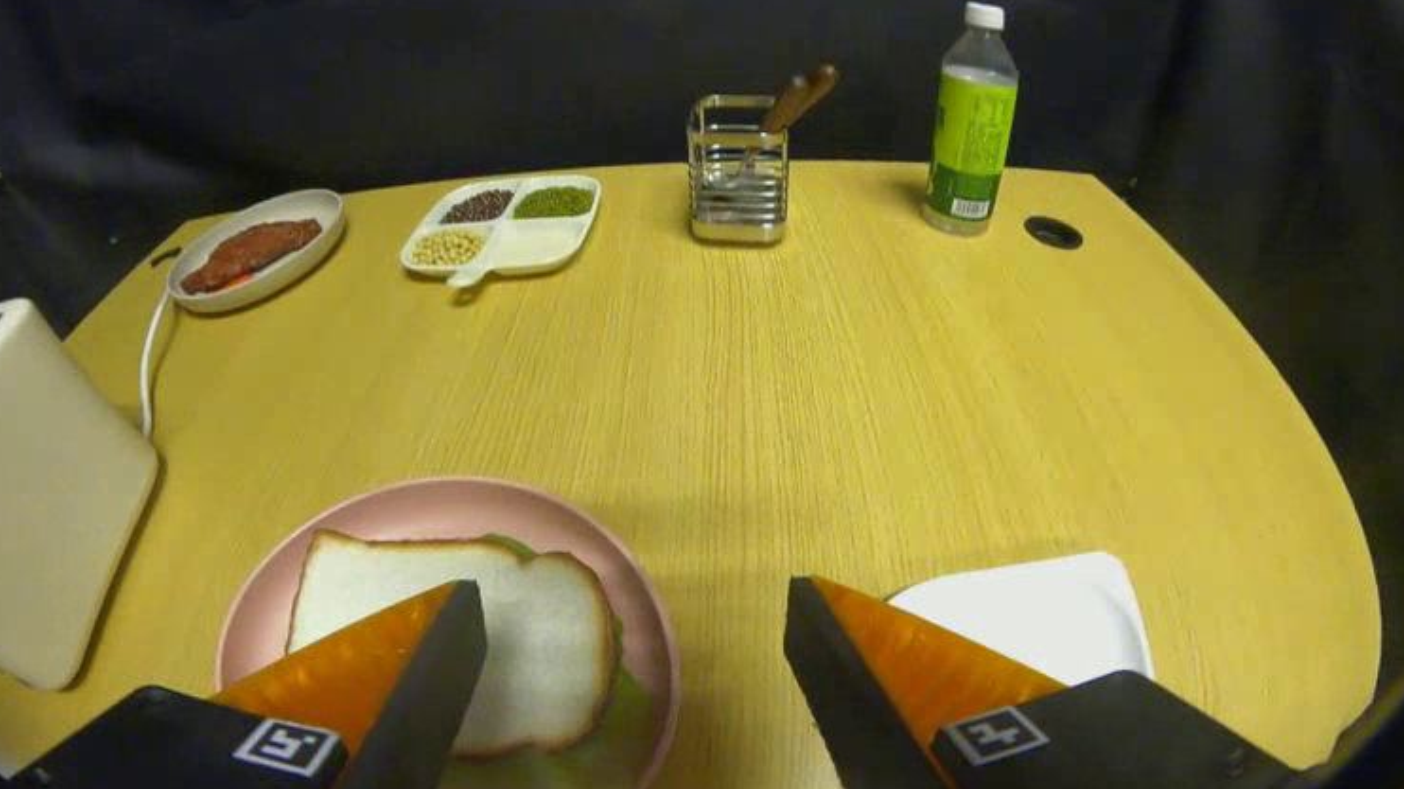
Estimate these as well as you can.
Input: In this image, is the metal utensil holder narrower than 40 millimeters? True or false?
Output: False
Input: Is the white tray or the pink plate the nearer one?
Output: The white tray
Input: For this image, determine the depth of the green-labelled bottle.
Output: About 385 millimeters
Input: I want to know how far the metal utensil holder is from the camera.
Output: About 437 millimeters
